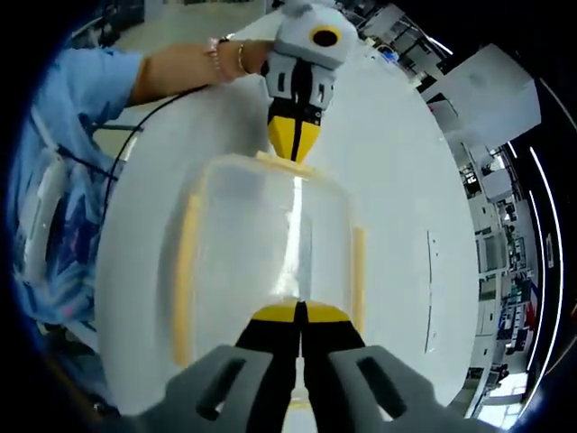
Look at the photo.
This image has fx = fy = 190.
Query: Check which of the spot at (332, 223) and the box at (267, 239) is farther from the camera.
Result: The spot at (332, 223).
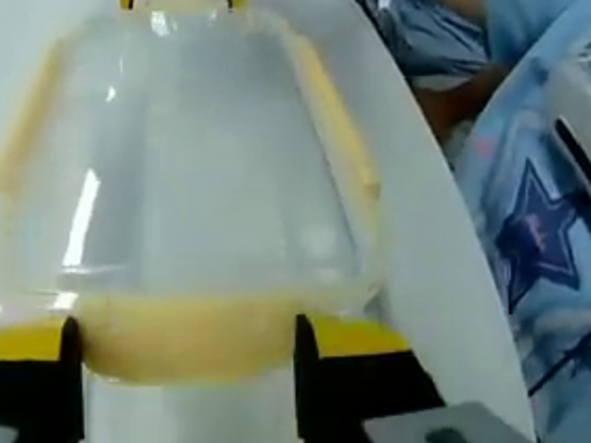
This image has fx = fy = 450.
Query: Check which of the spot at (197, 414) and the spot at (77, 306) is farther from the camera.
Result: The spot at (197, 414).
